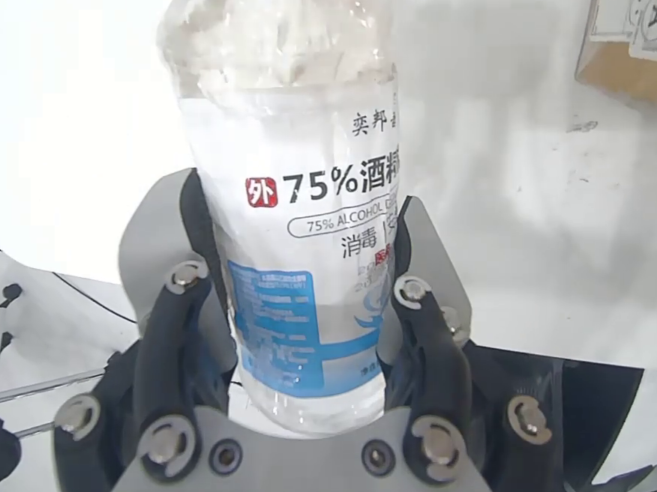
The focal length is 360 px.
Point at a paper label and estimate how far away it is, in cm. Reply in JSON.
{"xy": [300, 186], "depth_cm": 8.9}
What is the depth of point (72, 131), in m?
0.229
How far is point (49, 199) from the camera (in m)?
0.264
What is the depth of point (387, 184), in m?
0.099
